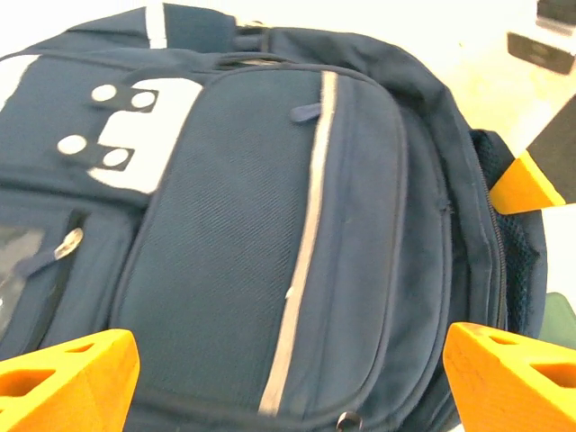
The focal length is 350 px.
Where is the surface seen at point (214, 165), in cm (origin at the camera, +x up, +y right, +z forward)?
(3.4, -4.6, 23.3)

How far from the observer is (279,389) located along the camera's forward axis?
0.174m

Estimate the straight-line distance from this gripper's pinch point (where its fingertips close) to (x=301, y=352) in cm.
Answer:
9.1

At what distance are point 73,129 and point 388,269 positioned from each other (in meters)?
0.262

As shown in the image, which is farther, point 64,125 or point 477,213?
point 64,125

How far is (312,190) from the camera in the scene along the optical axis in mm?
212

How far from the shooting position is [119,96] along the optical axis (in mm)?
288

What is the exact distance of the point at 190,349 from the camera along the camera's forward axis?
193 millimetres

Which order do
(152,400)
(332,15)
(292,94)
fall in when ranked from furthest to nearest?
(332,15) > (292,94) > (152,400)

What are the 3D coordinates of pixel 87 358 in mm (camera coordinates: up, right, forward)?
(-30, -42, 74)

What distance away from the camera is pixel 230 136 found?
241mm

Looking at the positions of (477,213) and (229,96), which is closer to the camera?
(477,213)

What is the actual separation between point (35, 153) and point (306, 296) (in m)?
0.240

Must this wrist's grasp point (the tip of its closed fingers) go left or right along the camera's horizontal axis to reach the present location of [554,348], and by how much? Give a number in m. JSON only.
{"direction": "right", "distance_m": 0.055}

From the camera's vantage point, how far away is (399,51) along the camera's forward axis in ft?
0.769

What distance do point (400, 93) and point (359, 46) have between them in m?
0.053

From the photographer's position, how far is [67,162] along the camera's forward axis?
10.38 inches

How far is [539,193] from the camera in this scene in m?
0.179

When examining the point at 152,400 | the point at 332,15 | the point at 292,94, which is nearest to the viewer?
the point at 152,400

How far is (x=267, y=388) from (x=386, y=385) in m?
0.061

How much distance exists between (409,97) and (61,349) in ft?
0.747

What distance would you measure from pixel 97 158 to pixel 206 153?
9.0cm

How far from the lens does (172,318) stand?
7.90 inches

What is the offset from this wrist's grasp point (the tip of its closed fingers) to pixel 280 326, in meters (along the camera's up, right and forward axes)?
(-0.025, -0.004, 0.097)

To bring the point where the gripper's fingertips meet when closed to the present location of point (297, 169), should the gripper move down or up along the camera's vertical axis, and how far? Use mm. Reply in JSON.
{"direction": "up", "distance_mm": 64}

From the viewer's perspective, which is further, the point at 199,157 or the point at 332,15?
the point at 332,15

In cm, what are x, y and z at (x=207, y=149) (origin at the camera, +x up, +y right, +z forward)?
(4.5, -5.3, 23.9)
